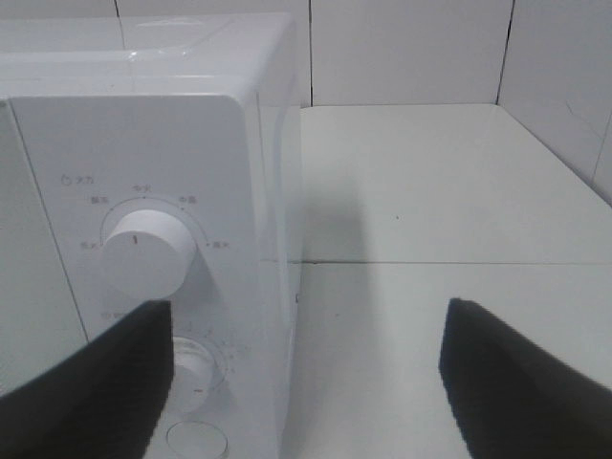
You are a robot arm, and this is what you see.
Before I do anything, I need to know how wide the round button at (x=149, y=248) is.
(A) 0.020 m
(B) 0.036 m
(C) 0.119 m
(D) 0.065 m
(B) 0.036 m
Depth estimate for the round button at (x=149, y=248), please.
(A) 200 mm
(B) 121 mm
(A) 200 mm
